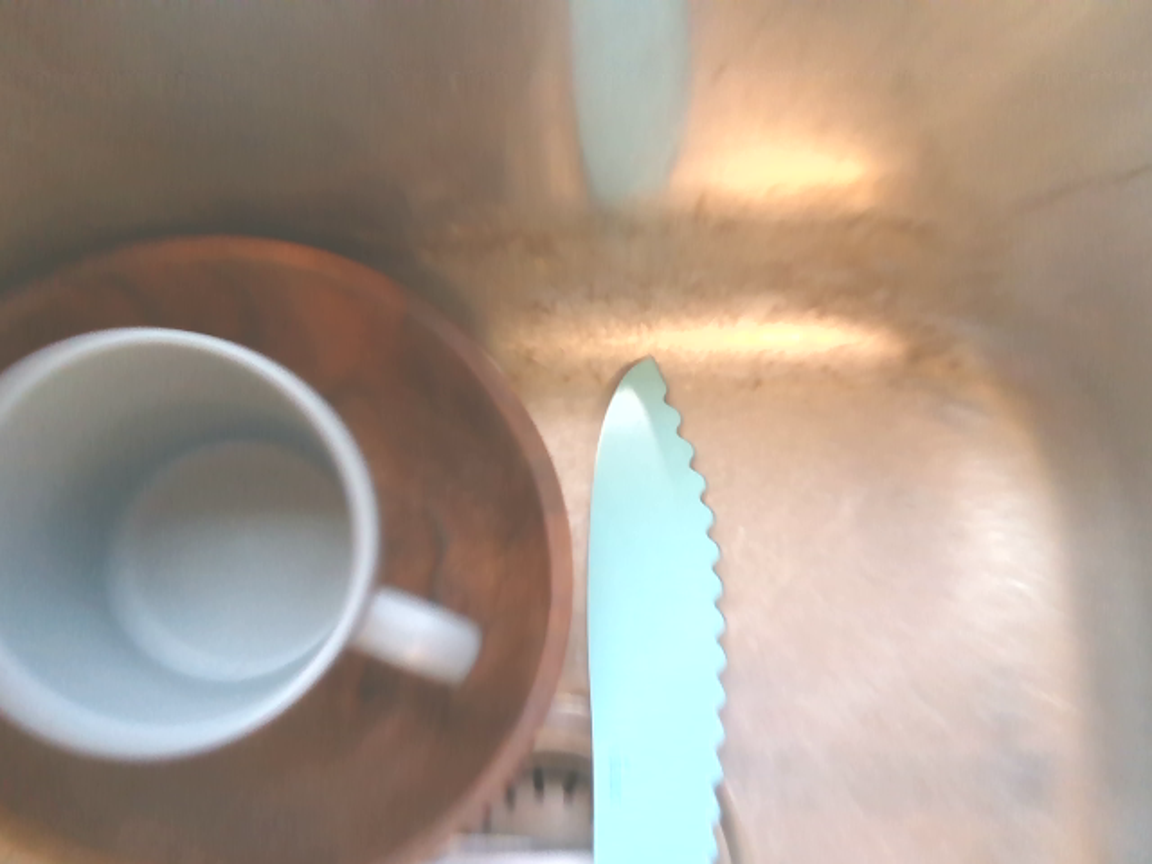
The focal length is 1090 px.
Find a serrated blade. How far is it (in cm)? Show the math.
Position in the image: (654, 585)
Edge pixels: (589, 611), (717, 611)
Size in the image = 717 - 589 = 128 px
True size ~ 3.8 cm
Depth = focal length * true size / size in the image = 1090 * 3.8 / 128 = 32.4 cm
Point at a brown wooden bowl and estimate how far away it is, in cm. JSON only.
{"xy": [386, 764], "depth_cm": 30.5}
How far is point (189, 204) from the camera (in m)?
0.278
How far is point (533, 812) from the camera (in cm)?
34.2
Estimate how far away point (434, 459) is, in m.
0.314
